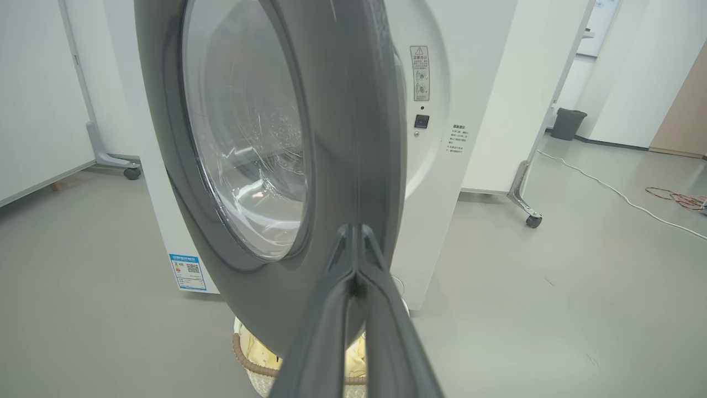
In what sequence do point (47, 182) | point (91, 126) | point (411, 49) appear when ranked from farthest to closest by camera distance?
point (91, 126) → point (47, 182) → point (411, 49)

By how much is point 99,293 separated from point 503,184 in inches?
58.24

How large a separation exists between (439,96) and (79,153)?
1.388 meters

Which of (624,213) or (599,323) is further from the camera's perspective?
(624,213)

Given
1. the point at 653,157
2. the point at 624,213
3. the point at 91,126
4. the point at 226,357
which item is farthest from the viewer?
the point at 653,157

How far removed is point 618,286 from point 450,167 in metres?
0.859

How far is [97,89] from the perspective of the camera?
103.8cm

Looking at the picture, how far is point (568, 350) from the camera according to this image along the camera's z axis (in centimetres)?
62.8

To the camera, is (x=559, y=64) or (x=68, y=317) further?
(x=559, y=64)

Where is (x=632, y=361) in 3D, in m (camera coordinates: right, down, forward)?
(0.674, 0.410, 0.606)

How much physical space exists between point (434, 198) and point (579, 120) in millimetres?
3412

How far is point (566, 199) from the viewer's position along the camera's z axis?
4.711 feet

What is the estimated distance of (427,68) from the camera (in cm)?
42.2

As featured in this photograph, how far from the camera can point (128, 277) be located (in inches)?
26.92

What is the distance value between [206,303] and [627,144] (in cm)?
416.5

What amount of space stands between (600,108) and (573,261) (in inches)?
109.10

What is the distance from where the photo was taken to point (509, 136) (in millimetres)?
1146

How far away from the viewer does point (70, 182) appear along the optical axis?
3.564 feet

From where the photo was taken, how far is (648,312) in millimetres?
748

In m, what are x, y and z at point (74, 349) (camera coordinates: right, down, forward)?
(-0.554, 0.315, 0.506)

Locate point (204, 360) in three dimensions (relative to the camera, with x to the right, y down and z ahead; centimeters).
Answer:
(-29.0, 33.4, 52.3)

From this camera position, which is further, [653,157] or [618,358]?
[653,157]

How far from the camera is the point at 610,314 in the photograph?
2.417 ft
